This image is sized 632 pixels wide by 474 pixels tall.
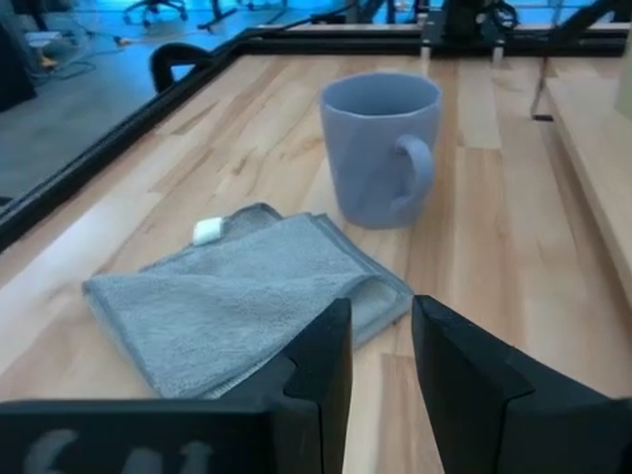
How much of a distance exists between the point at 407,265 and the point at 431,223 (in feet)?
0.178

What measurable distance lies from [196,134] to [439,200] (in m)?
0.298

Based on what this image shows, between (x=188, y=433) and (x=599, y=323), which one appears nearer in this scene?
(x=188, y=433)

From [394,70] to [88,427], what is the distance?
666 mm

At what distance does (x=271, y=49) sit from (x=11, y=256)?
21.11 inches

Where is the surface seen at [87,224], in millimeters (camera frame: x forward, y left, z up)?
(386, 201, 11)

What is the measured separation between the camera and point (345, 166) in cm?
31.1

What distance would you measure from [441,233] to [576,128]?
0.155 m

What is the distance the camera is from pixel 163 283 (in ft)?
0.925

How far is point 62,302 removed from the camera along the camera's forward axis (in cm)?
31.2

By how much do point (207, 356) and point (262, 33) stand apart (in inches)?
26.92

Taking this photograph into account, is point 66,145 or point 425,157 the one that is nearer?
point 425,157

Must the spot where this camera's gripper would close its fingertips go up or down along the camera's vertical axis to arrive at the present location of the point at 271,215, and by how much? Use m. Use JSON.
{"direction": "up", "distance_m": 0.038}

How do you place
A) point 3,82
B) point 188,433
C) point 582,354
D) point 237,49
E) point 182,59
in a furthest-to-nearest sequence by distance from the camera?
1. point 3,82
2. point 237,49
3. point 182,59
4. point 582,354
5. point 188,433

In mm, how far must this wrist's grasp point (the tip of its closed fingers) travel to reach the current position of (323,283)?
158

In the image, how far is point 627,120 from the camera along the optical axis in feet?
1.162

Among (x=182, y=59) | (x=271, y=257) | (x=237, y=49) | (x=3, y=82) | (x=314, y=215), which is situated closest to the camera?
(x=271, y=257)

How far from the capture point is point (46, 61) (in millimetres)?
3553

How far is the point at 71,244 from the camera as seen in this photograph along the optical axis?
365 mm

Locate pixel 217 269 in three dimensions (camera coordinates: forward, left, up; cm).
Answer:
(30.5, 6.9, -2.3)

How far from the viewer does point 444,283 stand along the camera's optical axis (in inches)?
11.46

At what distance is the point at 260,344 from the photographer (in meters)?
0.243

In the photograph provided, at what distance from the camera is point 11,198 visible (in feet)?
6.995

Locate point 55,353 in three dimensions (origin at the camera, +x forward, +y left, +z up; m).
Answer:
(0.277, 0.165, -0.074)

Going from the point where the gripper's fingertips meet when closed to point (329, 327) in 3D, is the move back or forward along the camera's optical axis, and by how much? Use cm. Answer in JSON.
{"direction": "back", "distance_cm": 2.2}

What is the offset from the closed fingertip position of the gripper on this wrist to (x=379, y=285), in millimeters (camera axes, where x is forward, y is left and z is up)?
(154, -23, -10)
